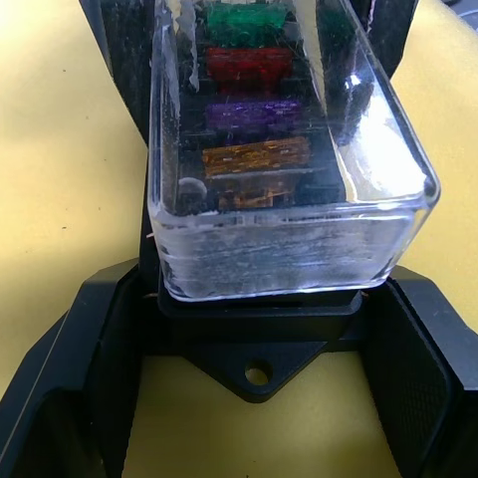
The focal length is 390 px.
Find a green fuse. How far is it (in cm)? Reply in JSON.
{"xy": [236, 25], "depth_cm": 8.5}
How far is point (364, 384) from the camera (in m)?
0.084
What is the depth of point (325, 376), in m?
0.086
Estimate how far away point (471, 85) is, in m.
0.141
